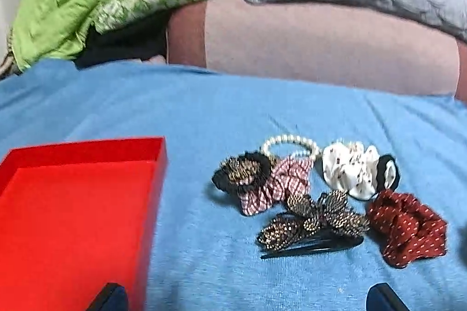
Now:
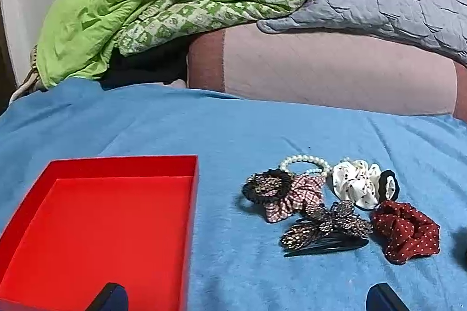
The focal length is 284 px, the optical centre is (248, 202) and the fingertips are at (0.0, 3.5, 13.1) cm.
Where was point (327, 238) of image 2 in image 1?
[313, 237]
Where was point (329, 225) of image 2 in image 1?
[315, 222]
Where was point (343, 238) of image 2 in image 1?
[332, 237]
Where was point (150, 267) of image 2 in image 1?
[104, 271]
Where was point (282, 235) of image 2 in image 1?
[259, 232]
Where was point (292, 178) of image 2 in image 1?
[273, 163]
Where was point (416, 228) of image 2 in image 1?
[420, 225]
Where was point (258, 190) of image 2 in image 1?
[232, 177]
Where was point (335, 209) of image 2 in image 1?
[323, 202]
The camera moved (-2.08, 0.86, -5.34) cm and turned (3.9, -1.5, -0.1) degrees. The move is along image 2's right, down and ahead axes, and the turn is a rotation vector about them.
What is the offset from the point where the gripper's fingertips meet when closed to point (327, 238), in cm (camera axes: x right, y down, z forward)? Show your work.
Same point in image 1: (313, 237)
Lens distortion: small
Corrected for the turn = (313, 237) rotated by (-3.9, 1.5, 0.1) degrees = (322, 257)
Parallax in y = 257 - 238 = 19 px
Pixels from centre = 257 - 202 = 55 px
Depth = (focal length * move down - pixels from centre * move ahead) / parallax = (284 * 0.86 - 55 * (-5.34)) / 19 = (244.24 - (-293.7)) / 19 = 537.94 / 19 = 28.3 cm
Right of the camera: about 8.2 cm
Down from the camera: about 3.6 cm
From the fingertips = (right, down, depth) - fingertips = (8.2, 3.6, 28.3) - (0.0, 3.5, 13.1) = (8.2, 0.1, 15.2) cm
Between the fingers? no
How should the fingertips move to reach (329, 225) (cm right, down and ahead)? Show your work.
Same point in image 1: (315, 222)
Lens distortion: small
Corrected for the turn = (315, 222) rotated by (-3.9, 1.5, 0.1) degrees = (323, 242)
Parallax in y = 242 - 225 = 17 px
Pixels from centre = 242 - 202 = 40 px
Depth = (focal length * move down - pixels from centre * move ahead) / parallax = (284 * 0.86 - 40 * (-5.34)) / 17 = (244.24 - (-213.6)) / 17 = 457.84 / 17 = 26.9 cm
Right of the camera: about 8.0 cm
Down from the camera: about 2.2 cm
From the fingertips = (right, down, depth) - fingertips = (8.0, 2.2, 26.9) - (0.0, 3.5, 13.1) = (8.0, -1.3, 13.8) cm
Between the fingers? no
